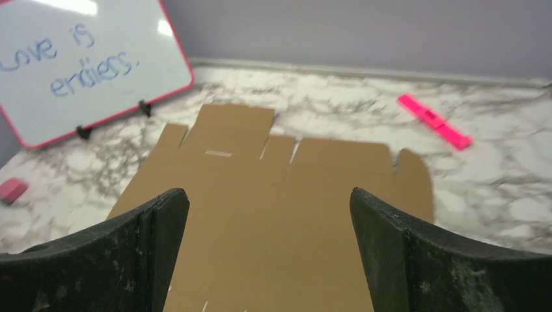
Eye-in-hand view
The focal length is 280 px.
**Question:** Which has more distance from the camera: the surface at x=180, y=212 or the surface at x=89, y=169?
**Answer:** The surface at x=89, y=169.

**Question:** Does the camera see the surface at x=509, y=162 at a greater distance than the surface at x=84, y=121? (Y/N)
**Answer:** N.

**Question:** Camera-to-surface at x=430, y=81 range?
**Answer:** 59.6 cm.

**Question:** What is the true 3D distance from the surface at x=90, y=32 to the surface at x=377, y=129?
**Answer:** 65.2 cm.

